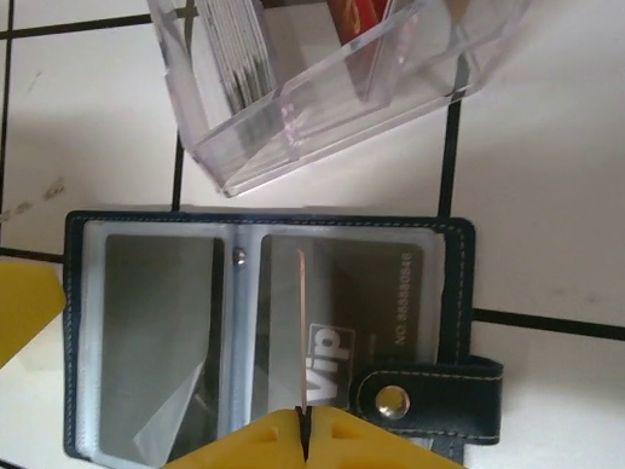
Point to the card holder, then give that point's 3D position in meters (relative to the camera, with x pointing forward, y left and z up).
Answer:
(152, 330), at (0.184, 0.063, -0.038)

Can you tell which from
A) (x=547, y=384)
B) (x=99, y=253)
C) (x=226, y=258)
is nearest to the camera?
(x=547, y=384)

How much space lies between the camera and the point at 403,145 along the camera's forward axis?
0.155 m

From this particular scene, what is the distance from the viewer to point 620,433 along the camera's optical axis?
131mm

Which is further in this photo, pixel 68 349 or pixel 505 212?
pixel 68 349

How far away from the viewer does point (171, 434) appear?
179 mm

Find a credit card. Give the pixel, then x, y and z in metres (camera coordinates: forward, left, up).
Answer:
[305, 330], at (0.159, 0.002, -0.032)

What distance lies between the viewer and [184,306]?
0.179m

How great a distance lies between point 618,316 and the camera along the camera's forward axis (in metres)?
0.132

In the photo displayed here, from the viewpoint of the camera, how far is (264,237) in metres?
0.169

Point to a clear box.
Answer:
(273, 125)

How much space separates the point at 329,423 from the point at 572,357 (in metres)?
0.089

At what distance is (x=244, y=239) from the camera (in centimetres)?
17.2

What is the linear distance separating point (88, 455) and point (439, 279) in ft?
0.539

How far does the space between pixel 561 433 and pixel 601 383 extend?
18mm

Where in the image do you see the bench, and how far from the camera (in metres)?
(586, 208), 0.136 metres

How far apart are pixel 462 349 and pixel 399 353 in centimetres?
1.8

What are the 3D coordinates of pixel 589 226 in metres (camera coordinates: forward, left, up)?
(0.136, -0.077, 0.002)

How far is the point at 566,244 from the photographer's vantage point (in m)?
0.138

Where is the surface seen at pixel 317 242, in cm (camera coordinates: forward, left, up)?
(16.0, -0.2, -0.3)

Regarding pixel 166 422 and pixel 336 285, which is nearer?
pixel 336 285
